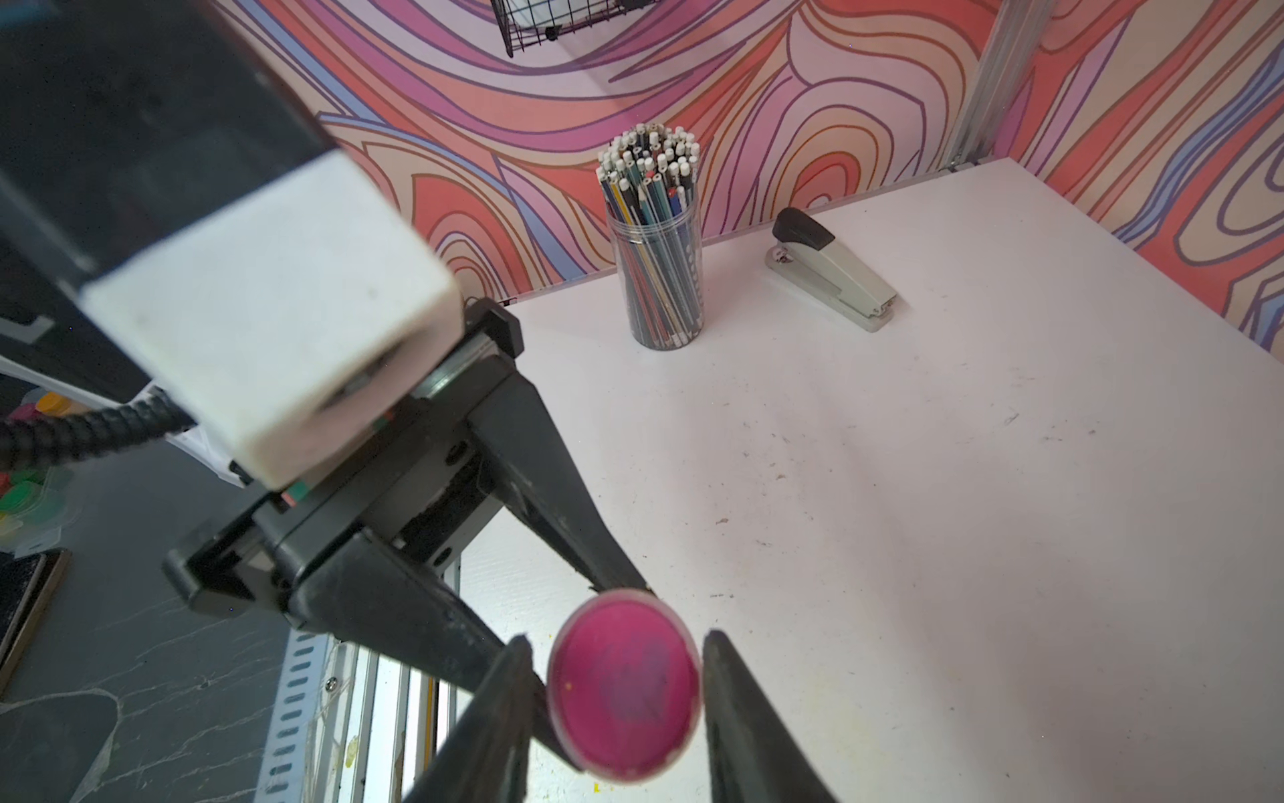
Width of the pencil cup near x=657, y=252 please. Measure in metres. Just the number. 0.077
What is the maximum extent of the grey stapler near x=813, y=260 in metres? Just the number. 0.144
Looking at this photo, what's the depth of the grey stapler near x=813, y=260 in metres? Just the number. 0.474
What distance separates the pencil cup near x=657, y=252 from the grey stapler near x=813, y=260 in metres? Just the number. 0.186
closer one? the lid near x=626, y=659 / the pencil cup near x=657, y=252 lid
